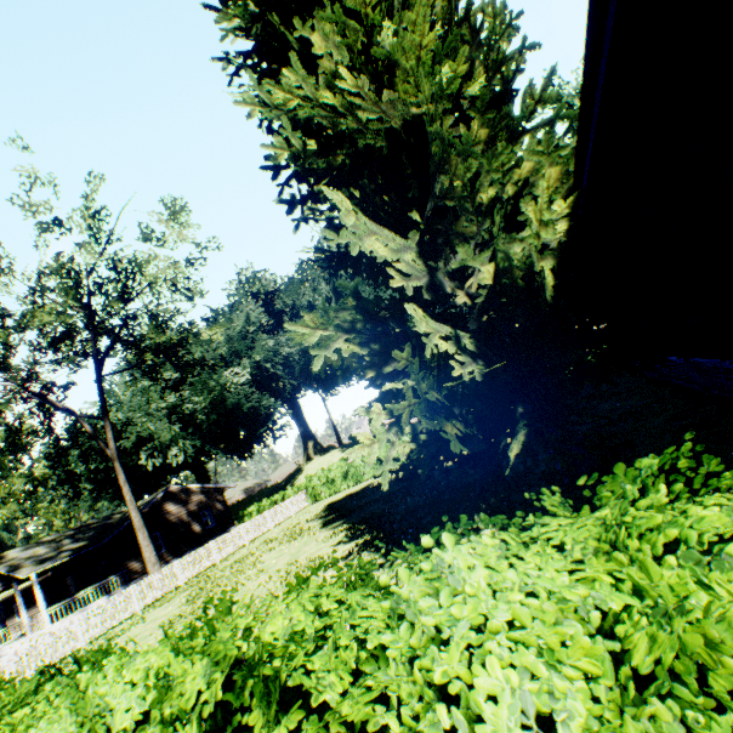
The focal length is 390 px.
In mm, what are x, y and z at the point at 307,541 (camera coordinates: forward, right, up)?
(16705, -2514, -7529)

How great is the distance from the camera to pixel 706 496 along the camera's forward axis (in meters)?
1.63

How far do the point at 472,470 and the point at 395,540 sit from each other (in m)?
5.46

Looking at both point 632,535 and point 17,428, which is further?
point 17,428

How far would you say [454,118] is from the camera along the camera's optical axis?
7.94 metres

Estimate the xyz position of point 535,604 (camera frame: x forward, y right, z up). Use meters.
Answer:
(1.23, 0.54, -0.76)

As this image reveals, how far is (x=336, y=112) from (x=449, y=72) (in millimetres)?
3124

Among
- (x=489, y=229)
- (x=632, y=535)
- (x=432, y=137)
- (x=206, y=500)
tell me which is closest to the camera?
(x=632, y=535)

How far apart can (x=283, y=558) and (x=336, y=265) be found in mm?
11935

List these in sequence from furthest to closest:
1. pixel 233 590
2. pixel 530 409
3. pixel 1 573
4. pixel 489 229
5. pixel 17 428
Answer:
1. pixel 1 573
2. pixel 17 428
3. pixel 489 229
4. pixel 530 409
5. pixel 233 590

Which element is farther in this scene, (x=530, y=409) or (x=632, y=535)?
(x=530, y=409)

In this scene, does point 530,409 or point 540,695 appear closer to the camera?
point 540,695

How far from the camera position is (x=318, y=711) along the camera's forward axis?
1751mm

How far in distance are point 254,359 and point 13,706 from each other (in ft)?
148

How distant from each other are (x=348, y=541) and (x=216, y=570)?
40.9ft

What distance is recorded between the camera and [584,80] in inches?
120

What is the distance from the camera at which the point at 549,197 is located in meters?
6.58

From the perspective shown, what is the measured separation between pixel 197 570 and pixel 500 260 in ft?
81.5

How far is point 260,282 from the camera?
5493 cm

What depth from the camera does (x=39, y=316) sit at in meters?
20.6

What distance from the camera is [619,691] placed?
3.40 feet

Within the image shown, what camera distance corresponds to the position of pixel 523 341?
7590 mm

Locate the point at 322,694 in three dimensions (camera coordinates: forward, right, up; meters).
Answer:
(1.50, -0.17, -1.26)
